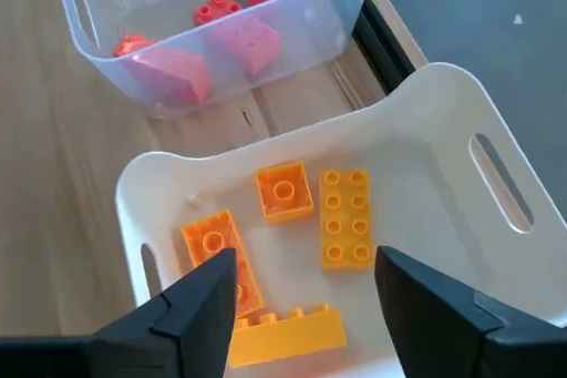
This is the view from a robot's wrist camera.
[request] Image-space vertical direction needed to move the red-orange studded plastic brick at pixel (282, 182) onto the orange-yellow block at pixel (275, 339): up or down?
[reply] down
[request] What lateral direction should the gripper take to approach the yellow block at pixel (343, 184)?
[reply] right
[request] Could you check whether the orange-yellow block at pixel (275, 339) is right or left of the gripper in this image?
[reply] left
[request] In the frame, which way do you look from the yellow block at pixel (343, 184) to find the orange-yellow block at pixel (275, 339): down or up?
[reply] down
